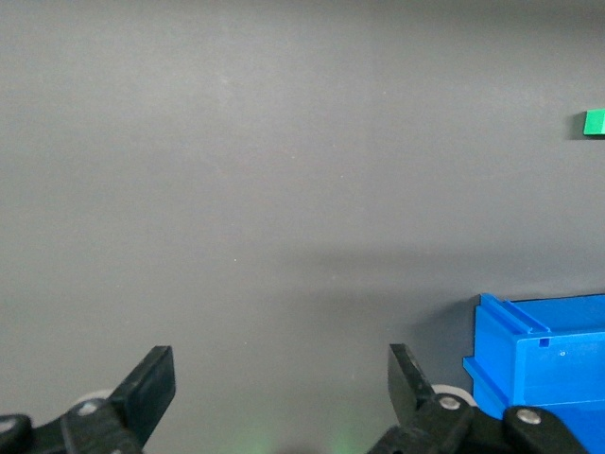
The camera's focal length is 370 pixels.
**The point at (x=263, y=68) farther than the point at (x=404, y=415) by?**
15.9 inches

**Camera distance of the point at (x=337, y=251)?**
23.0 inches

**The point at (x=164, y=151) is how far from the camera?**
21.5 inches

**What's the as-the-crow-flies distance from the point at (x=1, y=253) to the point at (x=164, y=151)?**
12.0 inches

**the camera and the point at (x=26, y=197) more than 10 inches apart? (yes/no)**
yes

